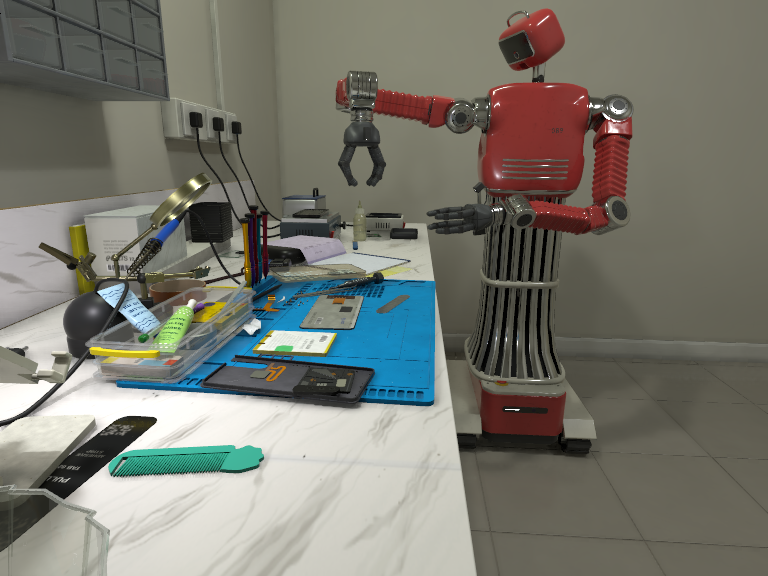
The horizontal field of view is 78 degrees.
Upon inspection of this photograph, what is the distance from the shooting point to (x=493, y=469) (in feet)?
5.054

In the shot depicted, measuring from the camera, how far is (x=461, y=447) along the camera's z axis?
1.630 metres

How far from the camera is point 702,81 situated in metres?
2.103

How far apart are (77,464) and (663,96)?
252.3cm

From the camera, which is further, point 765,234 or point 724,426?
point 765,234

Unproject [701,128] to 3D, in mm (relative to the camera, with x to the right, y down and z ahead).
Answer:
(1444, -725, 2152)

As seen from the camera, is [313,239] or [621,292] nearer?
[313,239]

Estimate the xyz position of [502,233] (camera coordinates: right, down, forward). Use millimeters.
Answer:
(404, -186, 1614)

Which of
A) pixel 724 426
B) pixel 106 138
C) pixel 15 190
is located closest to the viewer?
pixel 15 190

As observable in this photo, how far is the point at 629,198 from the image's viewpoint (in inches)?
88.61

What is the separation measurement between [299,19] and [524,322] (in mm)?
1677

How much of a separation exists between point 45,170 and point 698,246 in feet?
8.419

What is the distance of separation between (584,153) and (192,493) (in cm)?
231.0

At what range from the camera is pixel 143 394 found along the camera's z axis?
0.442 meters

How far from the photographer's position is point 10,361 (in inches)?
11.14

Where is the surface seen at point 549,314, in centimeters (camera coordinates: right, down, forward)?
(57.9, 9.3, 165.5)

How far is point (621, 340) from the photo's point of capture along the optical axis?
242.0cm

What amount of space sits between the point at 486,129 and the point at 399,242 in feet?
1.772

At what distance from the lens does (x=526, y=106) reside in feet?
4.839

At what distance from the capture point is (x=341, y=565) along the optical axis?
257 millimetres

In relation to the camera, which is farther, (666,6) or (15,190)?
(666,6)

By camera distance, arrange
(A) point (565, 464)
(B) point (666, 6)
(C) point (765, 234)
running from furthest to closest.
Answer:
1. (C) point (765, 234)
2. (B) point (666, 6)
3. (A) point (565, 464)

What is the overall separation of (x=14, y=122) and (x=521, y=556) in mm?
1422
